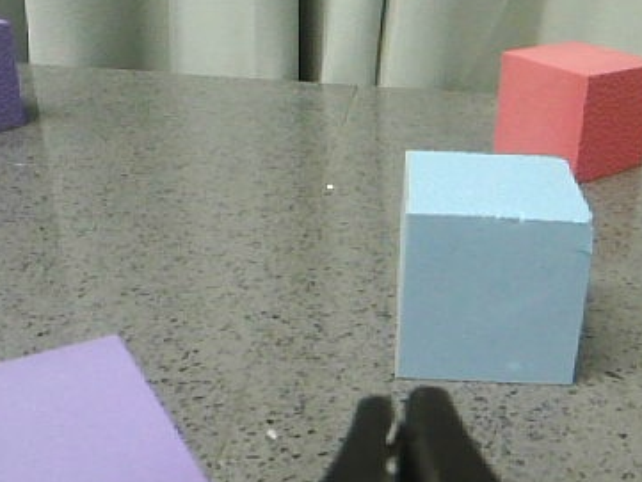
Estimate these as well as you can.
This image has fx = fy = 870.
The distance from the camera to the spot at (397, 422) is 0.103 m.
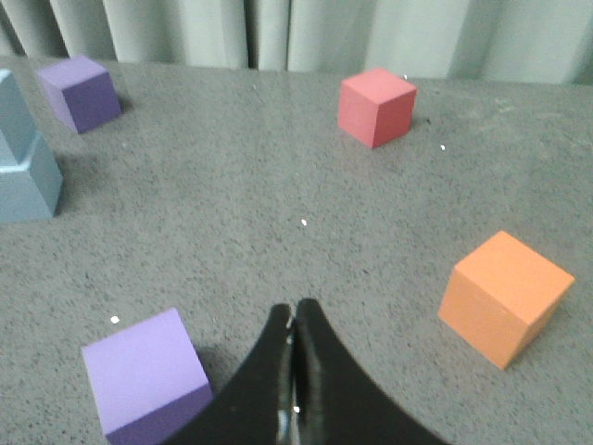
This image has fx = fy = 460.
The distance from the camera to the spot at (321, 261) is 0.409 m.
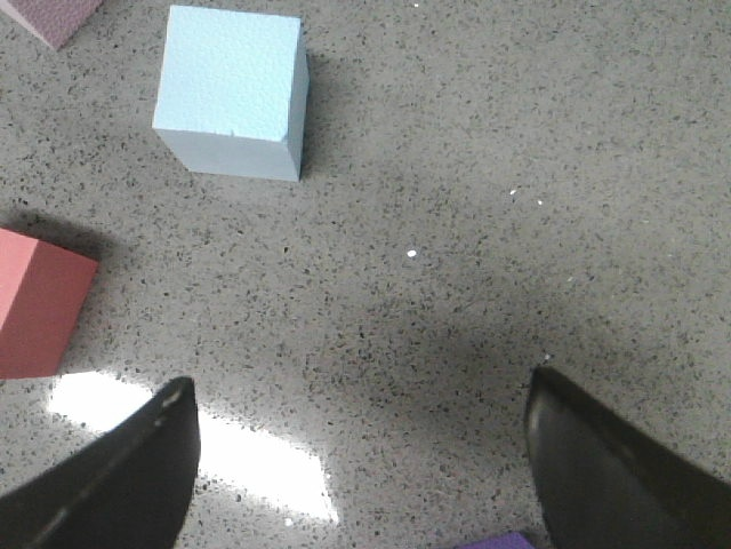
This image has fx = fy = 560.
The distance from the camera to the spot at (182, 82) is 0.247 m.
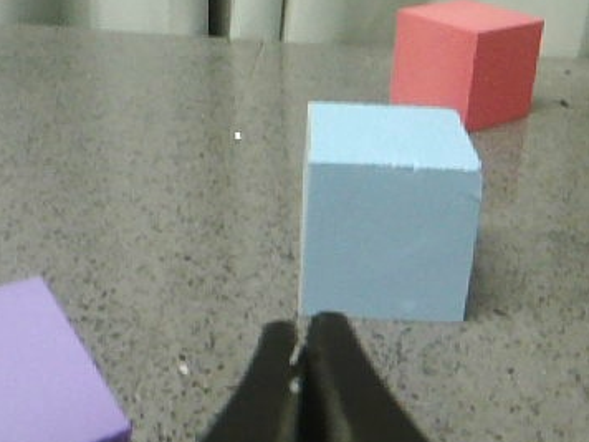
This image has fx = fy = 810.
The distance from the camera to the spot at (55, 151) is 0.416 m.
